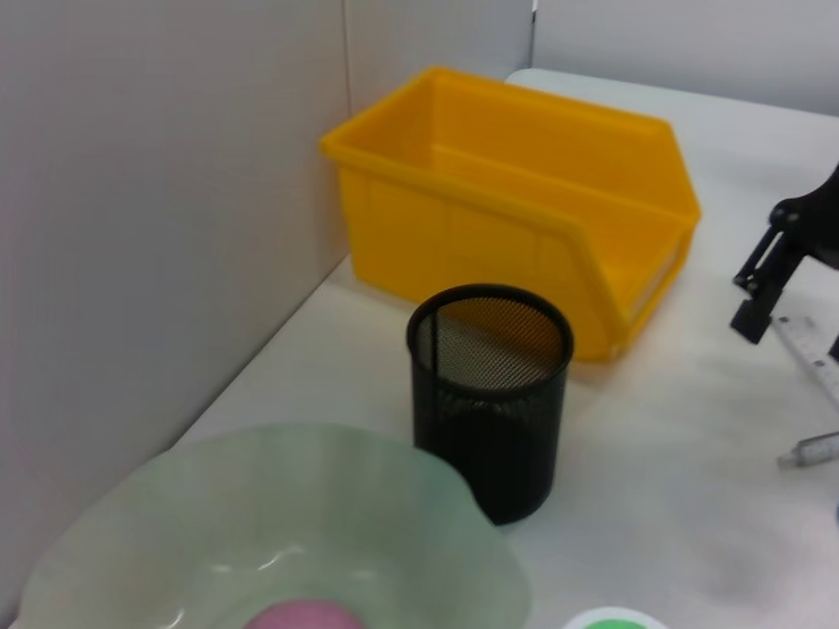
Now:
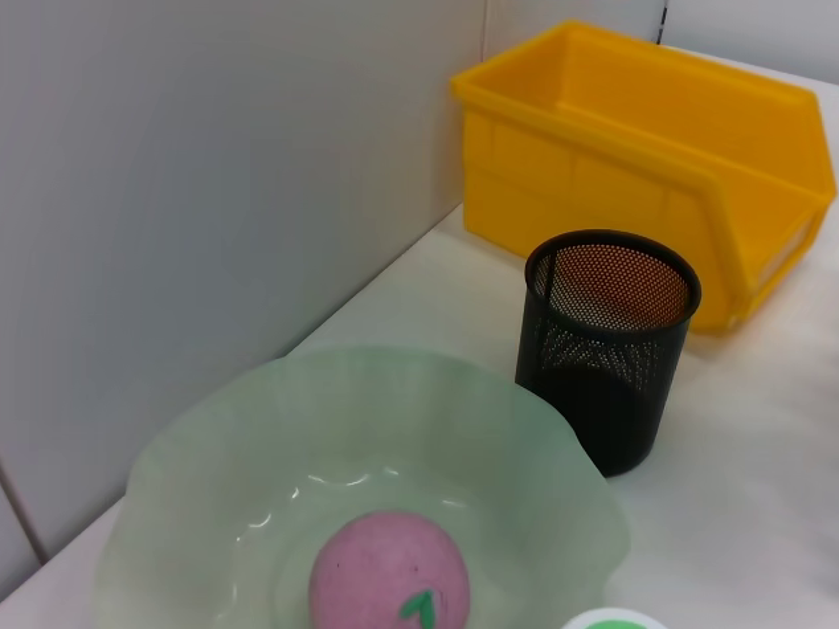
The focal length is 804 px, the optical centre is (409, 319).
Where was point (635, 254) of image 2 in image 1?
[512, 305]
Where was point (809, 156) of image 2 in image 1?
[669, 182]
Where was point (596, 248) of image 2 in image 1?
[475, 301]
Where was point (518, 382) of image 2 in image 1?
[415, 442]
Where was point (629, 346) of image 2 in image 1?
[513, 401]
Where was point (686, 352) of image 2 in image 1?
[574, 386]
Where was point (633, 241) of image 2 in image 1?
[508, 292]
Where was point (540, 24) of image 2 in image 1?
[406, 70]
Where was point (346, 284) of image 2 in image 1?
[238, 352]
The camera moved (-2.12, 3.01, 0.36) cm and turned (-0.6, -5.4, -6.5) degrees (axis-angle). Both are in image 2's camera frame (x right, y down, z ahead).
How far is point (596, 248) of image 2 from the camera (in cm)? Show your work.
Same point in image 1: (475, 301)
Lens distortion: small
With the camera's turn undone = (475, 301) rotated by (0.6, 5.4, 6.5) degrees = (554, 304)
Disparity in y = 304 - 248 = 56 px
Pixels from centre = 304 - 319 = -15 px
Depth = (focal length * move down - pixels from centre * move ahead) / disparity = (804 * 3.01 - (-15) * 0.36) / 56 = (2420.04 - (-5.4)) / 56 = 2425.44 / 56 = 43.3 cm
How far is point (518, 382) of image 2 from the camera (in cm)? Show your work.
Same point in image 1: (415, 442)
Lens distortion: small
With the camera's turn undone = (415, 442) rotated by (0.6, 5.4, 6.5) degrees = (477, 438)
Disparity in y = 438 - 382 = 56 px
Pixels from centre = 438 - 319 = 119 px
Depth = (focal length * move down - pixels from centre * move ahead) / disparity = (804 * 3.01 - 119 * 0.36) / 56 = (2420.04 - 42.84) / 56 = 2377.2 / 56 = 42.4 cm
